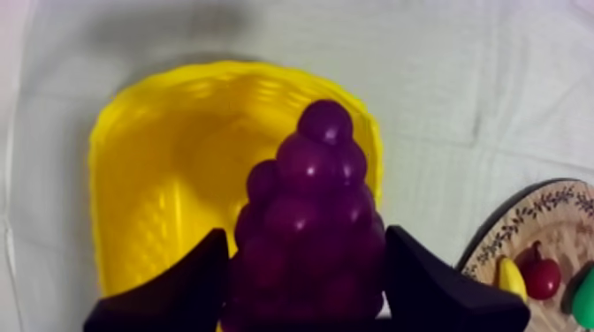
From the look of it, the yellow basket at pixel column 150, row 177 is 28 cm from the camera.
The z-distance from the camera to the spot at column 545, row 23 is 31 cm.
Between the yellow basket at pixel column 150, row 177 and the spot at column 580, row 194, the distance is 48 cm.
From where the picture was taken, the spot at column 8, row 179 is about 31 cm away.
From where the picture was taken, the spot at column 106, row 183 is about 21 cm away.
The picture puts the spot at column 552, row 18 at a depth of 31 cm.
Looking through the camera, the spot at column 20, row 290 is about 32 cm away.
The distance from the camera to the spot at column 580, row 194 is 32 cm.
